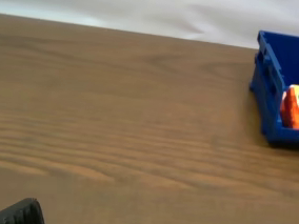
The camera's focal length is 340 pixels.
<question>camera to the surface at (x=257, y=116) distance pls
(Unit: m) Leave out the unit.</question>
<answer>0.429</answer>
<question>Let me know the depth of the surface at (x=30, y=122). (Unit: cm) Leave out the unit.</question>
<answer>39.3</answer>
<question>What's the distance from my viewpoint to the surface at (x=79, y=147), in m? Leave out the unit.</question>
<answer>0.364</answer>
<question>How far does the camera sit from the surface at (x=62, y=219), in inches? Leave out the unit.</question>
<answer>11.6</answer>
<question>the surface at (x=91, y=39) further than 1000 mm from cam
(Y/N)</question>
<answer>N</answer>
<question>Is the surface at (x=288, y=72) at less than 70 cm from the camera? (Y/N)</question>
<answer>Y</answer>
